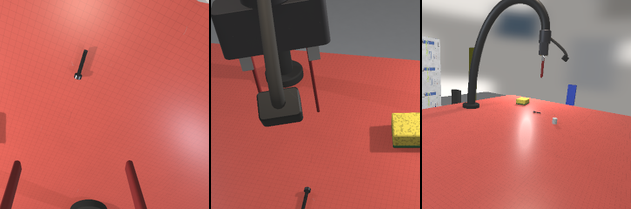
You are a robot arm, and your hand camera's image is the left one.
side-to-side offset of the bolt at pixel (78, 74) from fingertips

0.7 cm to the right

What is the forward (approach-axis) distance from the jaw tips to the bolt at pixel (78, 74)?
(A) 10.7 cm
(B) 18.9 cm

B

